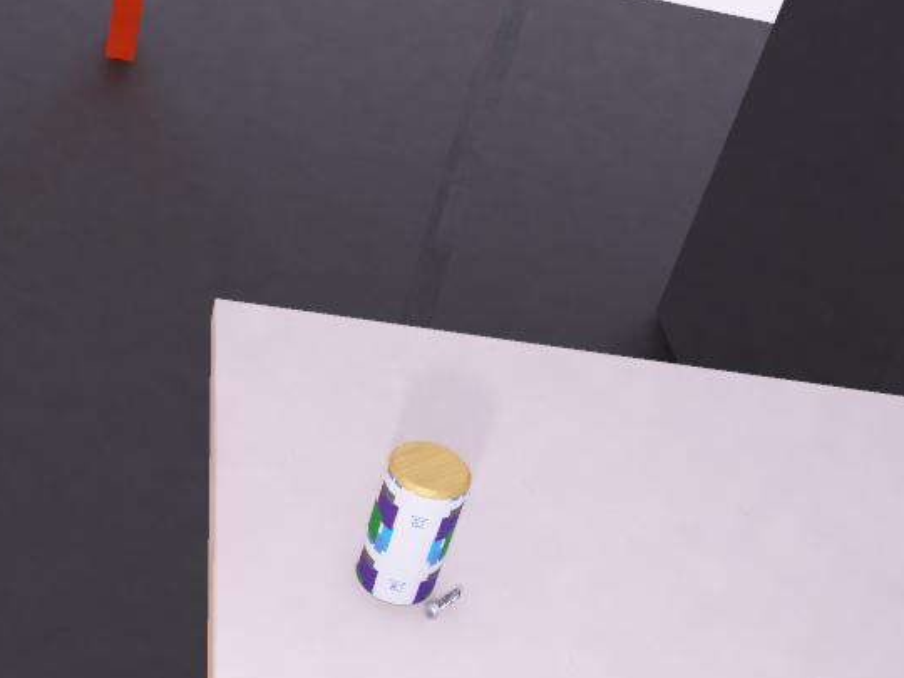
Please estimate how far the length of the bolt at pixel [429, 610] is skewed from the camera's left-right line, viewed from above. 51 degrees
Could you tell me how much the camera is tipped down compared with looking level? 33 degrees
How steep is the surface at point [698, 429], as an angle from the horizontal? 0 degrees
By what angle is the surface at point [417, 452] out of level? 0 degrees
